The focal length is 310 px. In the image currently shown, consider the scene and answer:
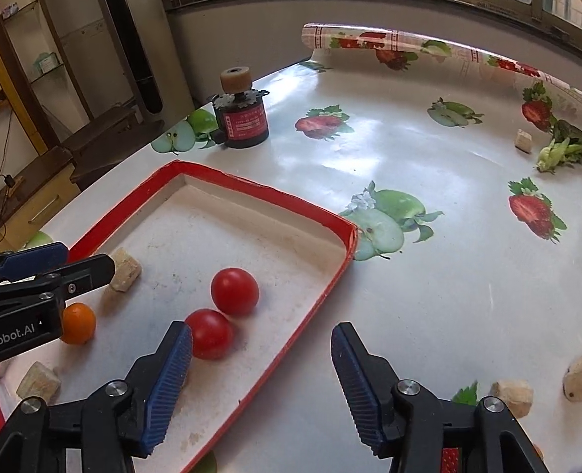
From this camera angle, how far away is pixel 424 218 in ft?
0.815

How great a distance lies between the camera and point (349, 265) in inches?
8.89

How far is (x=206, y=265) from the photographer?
235mm

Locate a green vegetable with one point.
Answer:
(565,149)

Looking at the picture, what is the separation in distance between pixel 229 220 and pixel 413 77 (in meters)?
0.402

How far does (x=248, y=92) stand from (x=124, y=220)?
7.97 inches

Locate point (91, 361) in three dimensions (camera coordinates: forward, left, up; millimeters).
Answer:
(183, 149, -95)

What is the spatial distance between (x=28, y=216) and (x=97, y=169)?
29.47 inches

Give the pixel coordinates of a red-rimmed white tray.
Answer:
(292,334)

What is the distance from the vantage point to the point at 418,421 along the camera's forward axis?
6.3cm

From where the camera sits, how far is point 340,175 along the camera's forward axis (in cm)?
29.6

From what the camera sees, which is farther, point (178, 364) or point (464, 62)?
point (464, 62)

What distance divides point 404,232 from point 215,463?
8.48 inches

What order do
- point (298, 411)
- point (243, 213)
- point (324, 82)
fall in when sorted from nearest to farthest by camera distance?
point (298, 411) < point (243, 213) < point (324, 82)

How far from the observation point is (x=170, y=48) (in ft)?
5.043

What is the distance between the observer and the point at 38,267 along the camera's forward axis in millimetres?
157

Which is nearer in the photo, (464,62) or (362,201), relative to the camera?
(362,201)

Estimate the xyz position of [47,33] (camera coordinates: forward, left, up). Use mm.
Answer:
(1052, 1342, 1206)

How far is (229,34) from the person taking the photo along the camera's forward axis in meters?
1.458
